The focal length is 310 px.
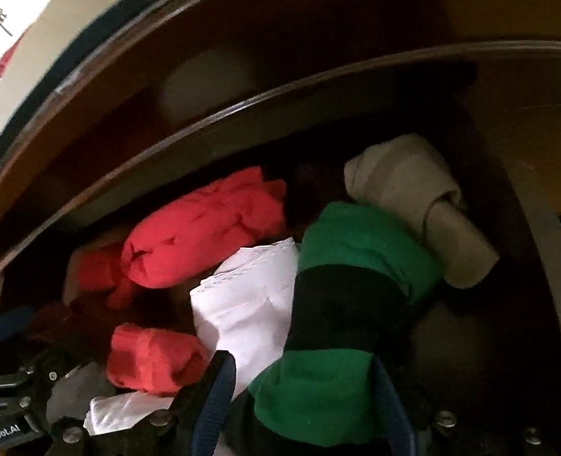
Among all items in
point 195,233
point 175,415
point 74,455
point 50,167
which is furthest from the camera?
point 195,233

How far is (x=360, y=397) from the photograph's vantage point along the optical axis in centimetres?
9.1

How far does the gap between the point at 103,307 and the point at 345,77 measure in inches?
7.58

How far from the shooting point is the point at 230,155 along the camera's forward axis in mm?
228

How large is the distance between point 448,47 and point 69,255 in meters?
0.367

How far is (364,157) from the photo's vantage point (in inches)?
6.15

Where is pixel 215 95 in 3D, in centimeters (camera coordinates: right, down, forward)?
(-2.3, -4.7, 10.1)

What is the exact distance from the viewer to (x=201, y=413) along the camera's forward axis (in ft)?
0.249

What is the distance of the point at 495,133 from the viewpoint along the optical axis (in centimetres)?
9.0

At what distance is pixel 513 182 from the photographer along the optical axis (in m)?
0.079

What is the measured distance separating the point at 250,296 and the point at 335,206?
0.206ft

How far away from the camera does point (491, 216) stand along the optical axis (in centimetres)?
10.0

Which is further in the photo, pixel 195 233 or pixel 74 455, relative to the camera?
pixel 195 233

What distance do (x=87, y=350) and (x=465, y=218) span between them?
0.745ft

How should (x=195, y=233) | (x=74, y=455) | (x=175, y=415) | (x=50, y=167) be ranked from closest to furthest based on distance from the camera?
(x=74, y=455), (x=175, y=415), (x=50, y=167), (x=195, y=233)

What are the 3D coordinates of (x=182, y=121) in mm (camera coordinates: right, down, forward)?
(-38, -42, 111)

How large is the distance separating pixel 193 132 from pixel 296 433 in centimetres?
11.7

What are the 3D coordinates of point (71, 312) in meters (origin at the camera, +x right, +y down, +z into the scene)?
(-0.141, 0.050, 0.168)

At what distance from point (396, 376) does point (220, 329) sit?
0.322 feet

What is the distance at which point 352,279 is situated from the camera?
0.375 ft

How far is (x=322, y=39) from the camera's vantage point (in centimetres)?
8.2

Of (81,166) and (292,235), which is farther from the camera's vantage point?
(292,235)

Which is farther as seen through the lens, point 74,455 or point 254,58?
point 254,58
